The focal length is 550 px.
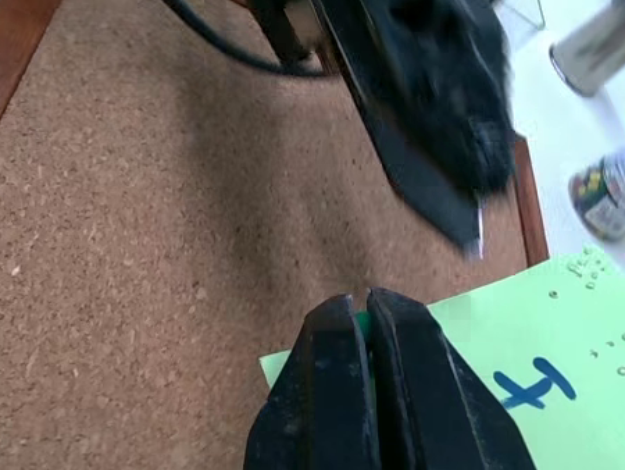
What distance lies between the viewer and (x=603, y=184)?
1.210ft

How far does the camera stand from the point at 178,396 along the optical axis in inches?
6.61

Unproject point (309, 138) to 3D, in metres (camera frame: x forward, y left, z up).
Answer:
(0.256, 0.001, 0.044)

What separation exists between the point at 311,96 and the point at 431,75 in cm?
16.9

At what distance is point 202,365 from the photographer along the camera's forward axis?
0.177 meters

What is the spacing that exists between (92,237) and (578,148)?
0.381 meters

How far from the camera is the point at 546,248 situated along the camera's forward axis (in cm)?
31.8

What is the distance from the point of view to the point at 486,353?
0.387ft

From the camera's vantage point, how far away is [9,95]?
18.8 cm

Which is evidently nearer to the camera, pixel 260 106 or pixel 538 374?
pixel 538 374

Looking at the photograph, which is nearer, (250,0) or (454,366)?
(454,366)

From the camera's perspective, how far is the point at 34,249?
0.166 metres

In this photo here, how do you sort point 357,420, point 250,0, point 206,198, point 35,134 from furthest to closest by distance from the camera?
point 206,198, point 35,134, point 250,0, point 357,420

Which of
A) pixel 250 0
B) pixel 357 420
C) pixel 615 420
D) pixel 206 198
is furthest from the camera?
pixel 206 198

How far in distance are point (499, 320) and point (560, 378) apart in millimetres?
18

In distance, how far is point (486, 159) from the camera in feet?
0.371

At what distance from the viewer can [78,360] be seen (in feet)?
0.517

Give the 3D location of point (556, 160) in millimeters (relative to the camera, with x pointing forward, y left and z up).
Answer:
(400, -178, 54)

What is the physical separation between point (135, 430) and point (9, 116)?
11.2cm

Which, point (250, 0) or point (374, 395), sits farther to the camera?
point (250, 0)

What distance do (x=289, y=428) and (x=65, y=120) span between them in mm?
166

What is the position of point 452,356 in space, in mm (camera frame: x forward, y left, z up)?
(75, -19, -17)

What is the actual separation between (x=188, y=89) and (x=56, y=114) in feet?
0.191
